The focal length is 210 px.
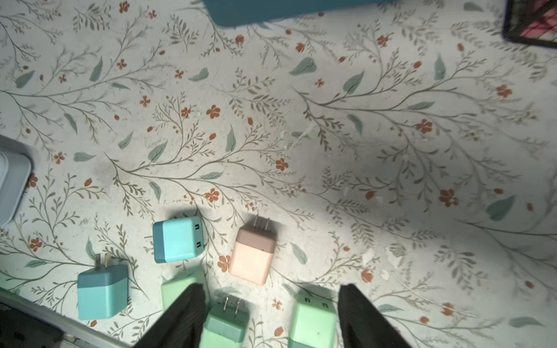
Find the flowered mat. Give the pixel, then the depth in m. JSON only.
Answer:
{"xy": [372, 136], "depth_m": 0.243}

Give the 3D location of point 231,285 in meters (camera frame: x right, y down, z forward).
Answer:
(-0.053, 0.117, 0.236)

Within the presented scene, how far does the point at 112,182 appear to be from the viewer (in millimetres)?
262

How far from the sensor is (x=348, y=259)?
229mm

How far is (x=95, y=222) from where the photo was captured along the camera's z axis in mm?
258

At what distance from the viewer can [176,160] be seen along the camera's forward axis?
0.259 metres

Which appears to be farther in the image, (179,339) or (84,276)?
(84,276)

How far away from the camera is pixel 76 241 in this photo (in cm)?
25.6

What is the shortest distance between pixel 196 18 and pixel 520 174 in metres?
0.417

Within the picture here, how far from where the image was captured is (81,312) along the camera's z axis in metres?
0.217

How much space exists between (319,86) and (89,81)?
0.307 metres

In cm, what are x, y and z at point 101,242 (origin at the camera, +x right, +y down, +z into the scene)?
(-21.7, 7.8, 25.4)

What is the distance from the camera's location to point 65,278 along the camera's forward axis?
0.251m

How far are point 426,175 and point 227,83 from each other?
252mm

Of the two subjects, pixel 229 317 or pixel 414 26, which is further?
pixel 414 26

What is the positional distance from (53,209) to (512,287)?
0.528 meters

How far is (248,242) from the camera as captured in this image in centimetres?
21.3

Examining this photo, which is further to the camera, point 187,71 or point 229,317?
point 187,71
